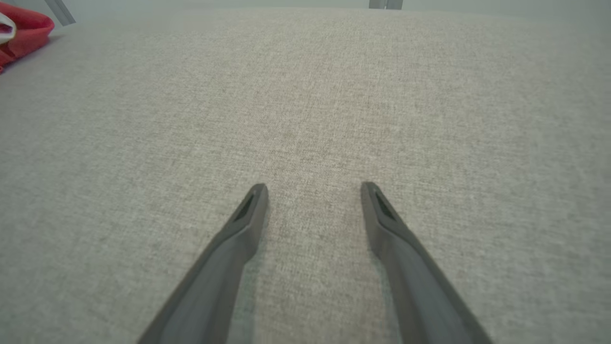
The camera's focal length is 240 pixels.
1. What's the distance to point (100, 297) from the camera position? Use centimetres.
9.1
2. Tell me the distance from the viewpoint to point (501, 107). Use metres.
0.132
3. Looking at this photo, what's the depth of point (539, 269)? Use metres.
0.082
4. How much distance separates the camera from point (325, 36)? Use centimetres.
20.8
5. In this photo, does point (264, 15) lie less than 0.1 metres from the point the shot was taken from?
No.
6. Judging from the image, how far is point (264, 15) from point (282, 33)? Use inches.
2.9
